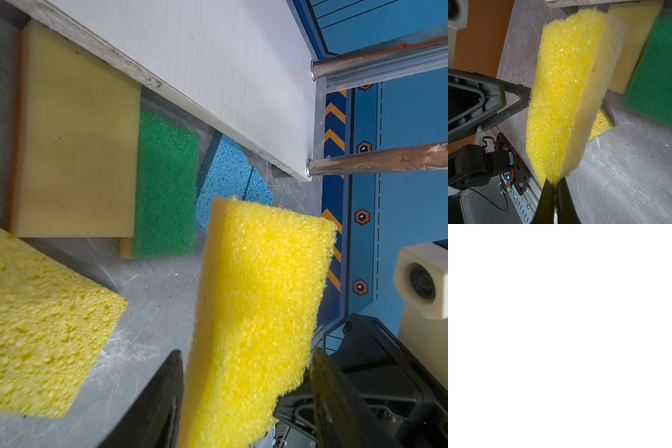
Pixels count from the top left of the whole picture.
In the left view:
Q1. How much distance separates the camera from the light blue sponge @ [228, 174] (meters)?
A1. 0.316 meters

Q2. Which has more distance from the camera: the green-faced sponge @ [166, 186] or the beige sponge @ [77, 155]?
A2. The green-faced sponge

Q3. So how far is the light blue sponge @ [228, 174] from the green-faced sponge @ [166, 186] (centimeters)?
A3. 10.6 centimeters

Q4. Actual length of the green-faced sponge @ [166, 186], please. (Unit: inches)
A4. 4.5 inches

